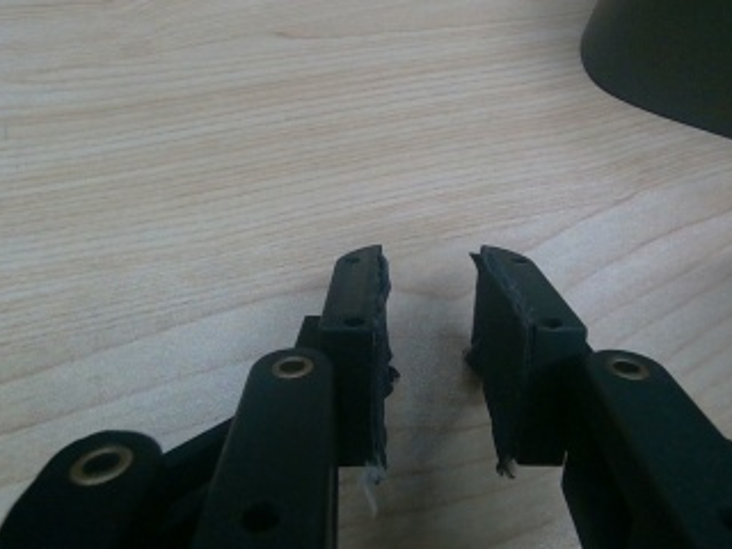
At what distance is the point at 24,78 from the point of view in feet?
0.516

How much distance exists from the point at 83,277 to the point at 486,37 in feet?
0.463

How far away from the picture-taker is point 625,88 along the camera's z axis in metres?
0.143

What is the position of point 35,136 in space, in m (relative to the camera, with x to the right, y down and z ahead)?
(-0.094, -0.040, 0.145)

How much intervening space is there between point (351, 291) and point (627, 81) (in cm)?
11.5

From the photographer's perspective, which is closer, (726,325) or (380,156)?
(726,325)

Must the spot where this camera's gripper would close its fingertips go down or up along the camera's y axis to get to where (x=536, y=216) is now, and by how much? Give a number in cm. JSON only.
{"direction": "up", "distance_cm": 2.3}

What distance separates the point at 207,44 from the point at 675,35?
13.9 centimetres

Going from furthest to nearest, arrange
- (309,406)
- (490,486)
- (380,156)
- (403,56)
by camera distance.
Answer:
(403,56)
(380,156)
(490,486)
(309,406)

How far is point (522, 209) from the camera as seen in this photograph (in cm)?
12.8

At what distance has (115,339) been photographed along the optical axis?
0.369 ft

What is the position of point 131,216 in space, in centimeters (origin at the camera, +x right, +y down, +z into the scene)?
(-6.0, -1.5, 13.0)

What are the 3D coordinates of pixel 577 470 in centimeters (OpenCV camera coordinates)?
(2.9, 2.7, 6.6)

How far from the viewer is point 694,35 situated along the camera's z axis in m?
0.123

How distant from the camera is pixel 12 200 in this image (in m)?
0.133

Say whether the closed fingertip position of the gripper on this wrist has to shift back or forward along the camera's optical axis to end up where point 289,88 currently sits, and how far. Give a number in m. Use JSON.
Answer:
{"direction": "forward", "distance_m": 0.040}

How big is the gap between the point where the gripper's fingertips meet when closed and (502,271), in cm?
3.2

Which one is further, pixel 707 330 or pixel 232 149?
pixel 232 149

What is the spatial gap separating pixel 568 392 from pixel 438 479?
3.8 centimetres

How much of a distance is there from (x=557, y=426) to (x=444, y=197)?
0.240 feet

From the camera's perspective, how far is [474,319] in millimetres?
108

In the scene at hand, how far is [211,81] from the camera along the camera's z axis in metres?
0.155

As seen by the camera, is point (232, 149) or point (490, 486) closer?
point (490, 486)

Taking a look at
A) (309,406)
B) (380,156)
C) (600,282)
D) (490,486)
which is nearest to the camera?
(309,406)

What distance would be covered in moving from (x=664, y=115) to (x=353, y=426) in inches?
5.21

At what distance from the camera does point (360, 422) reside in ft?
0.252

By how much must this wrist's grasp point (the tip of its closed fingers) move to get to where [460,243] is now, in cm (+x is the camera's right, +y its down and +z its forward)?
(1.0, -1.5, 1.0)
